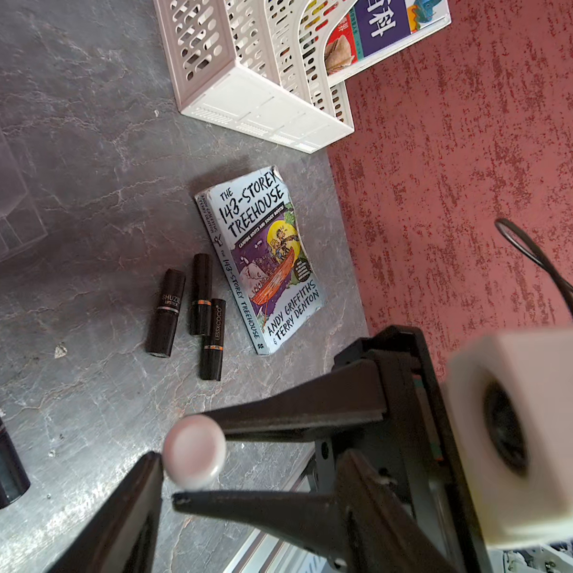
Moving forward 50 cm along where it's aimed, does the hand stay short of the colourful book located at (245, 207)? Format: JSON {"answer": false}
